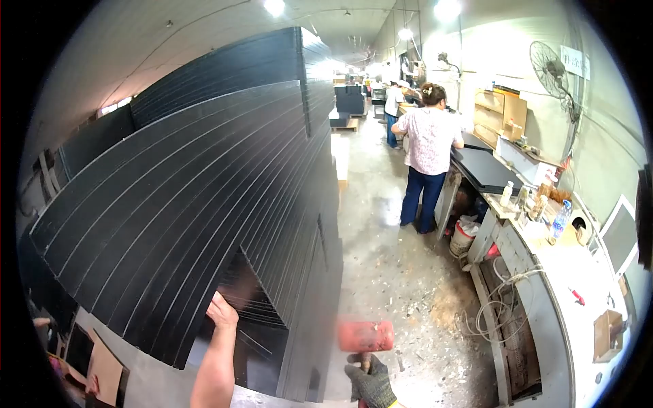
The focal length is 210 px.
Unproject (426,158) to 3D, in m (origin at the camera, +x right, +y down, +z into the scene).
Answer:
(0.720, -0.464, 1.494)

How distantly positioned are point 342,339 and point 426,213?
177.9cm

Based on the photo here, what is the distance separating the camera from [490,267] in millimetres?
1330

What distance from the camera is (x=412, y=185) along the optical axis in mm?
1782

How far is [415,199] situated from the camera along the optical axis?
188.0 cm

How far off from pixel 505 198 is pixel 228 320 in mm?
1411

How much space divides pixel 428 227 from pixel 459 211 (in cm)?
39.3

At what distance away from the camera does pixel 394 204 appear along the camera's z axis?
7.686ft

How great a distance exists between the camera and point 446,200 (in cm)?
171.5

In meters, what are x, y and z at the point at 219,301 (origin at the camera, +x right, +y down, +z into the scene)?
(-0.220, 0.162, 0.330)

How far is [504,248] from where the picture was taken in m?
1.02

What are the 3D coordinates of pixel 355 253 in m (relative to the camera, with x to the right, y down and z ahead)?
(0.190, 0.329, 1.882)

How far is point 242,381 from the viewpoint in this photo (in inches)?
11.64

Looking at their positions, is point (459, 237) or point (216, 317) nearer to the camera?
point (216, 317)

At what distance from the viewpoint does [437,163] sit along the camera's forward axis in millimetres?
1486

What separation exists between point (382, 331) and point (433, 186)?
5.323 ft

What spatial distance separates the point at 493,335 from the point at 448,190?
127.8 cm

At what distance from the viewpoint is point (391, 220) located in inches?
84.62

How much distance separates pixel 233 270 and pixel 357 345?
0.28 m
